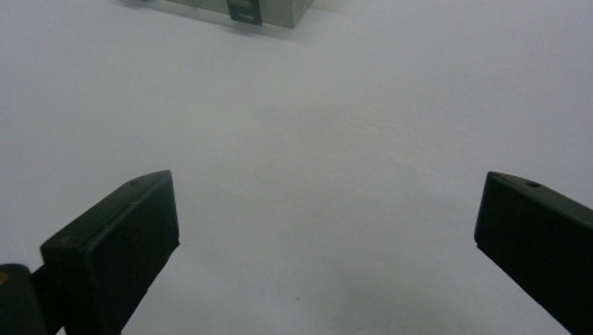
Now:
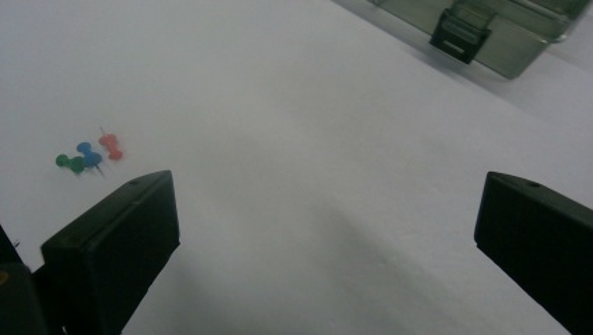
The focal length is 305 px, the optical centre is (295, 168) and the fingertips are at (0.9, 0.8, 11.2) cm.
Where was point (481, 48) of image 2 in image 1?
[260, 11]
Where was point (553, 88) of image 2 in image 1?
[321, 28]
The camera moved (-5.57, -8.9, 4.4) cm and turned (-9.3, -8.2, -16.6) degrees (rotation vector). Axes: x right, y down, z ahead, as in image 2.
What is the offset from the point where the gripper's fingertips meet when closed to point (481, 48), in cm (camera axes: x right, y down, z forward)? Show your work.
Match in image 1: (260, 11)
Lens distortion: small
Without the rotation = (260, 11) rotated by (9.3, 8.2, 16.6) degrees = (361, -56)
Disparity in x = 361 - 481 = -120 px
Pixels from centre = 361 - 295 = 66 px
Depth = (focal length × move right - pixels from centre × move ahead) / disparity = (305 × (-5.57) - 66 × 4.4) / (-120) = (-1698.85 - 290.4) / (-120) = -1989.25 / (-120) = 16.6 cm
Right of the camera ≈ 10.3 cm
Down from the camera ≈ -6.6 cm
From the fingertips = (right, down, depth) - fingertips = (10.3, -6.6, 16.6) - (0.9, 0.8, 11.2) = (9.4, -7.4, 5.4) cm
Between the fingers? no
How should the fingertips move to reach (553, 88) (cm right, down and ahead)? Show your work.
Match in image 1: (321, 28)
Lens distortion: small
Without the rotation = (321, 28) rotated by (9.3, 8.2, 16.6) degrees = (422, -21)
Disparity in x = 422 - 553 = -131 px
Pixels from centre = 422 - 295 = 127 px
Depth = (focal length × move right - pixels from centre × move ahead) / disparity = (305 × (-5.57) - 127 × 4.4) / (-131) = (-1698.85 - 558.8) / (-131) = -2257.65 / (-131) = 17.2 cm
Right of the camera ≈ 14.7 cm
Down from the camera ≈ -4.6 cm
From the fingertips = (right, down, depth) - fingertips = (14.7, -4.6, 17.2) - (0.9, 0.8, 11.2) = (13.8, -5.4, 6.0) cm
Between the fingers? no
